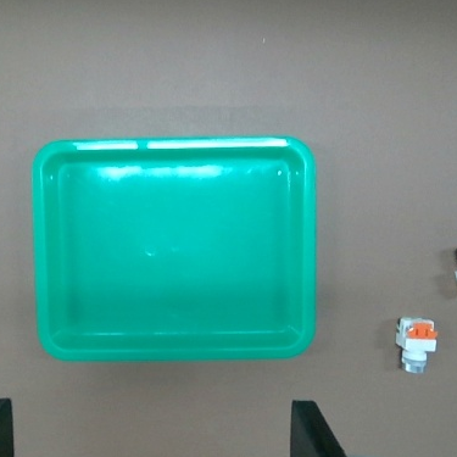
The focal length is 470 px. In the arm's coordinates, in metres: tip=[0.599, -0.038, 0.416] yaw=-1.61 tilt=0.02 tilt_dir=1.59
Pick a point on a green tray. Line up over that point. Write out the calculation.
Green tray: pixel (174, 244)
Going straight down, the gripper lands at: (181, 251)
Gap right in the image ≈ -0.008 m
Gap up in the image ≈ 0.010 m
Image right, in the arm's axes = (cos(yaw), sin(yaw)) = (cos(-1.61), sin(-1.61)) = (-0.039, -0.999)
Image up, in the arm's axes = (-sin(yaw), cos(yaw)) = (0.999, -0.039)
Move = gap right * image right + gap up * image up = -0.008 * (-0.039, -0.999) + 0.010 * (0.999, -0.039) = (0.010, 0.008) m
New position = tip + move = (0.599, -0.038) + (0.010, 0.008) = (0.609, -0.030) m
Length of the move = sqrt(0.010^2 + 0.008^2) = 0.013 m
Lined up to begin with (within 0.02 m)? 0.013 < 0.02, so yes
